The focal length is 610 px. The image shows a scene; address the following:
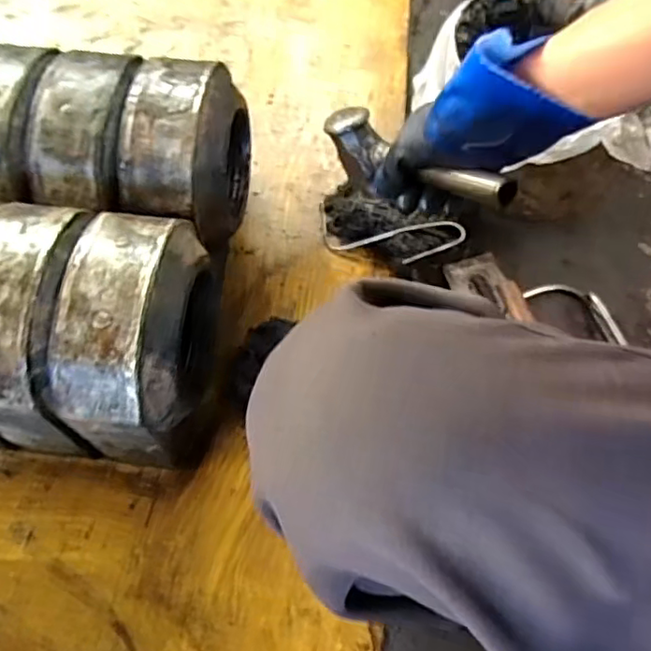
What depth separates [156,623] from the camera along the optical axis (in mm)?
630

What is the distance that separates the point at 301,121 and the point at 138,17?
0.405 m

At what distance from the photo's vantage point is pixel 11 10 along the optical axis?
3.668 ft

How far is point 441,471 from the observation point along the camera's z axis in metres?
0.217

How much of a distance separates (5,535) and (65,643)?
5.36 inches

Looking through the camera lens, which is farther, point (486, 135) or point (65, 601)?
point (65, 601)

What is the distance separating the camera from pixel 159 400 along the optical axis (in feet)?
1.833

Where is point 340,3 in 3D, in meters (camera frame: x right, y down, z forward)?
(0.028, -0.595, 1.125)

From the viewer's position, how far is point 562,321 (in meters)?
0.812

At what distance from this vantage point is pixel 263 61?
1.053m

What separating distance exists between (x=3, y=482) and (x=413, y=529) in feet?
2.099

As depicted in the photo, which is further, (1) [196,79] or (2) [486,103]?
(1) [196,79]

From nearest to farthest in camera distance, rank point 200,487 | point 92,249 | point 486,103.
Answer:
point 486,103 → point 92,249 → point 200,487

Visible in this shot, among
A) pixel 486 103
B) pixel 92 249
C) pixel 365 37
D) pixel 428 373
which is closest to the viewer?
pixel 428 373

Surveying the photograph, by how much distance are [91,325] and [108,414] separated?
0.084 meters

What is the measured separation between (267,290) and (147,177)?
0.241 meters

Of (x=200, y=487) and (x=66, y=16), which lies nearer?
(x=200, y=487)

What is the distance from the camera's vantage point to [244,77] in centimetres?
102.9

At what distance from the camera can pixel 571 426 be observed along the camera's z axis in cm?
22.8

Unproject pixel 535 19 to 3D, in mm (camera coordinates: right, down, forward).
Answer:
(300, -437, 870)

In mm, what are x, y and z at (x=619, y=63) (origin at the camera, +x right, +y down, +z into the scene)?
(186, -166, 386)

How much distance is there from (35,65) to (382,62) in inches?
22.98

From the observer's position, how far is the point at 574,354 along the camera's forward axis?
26.1cm
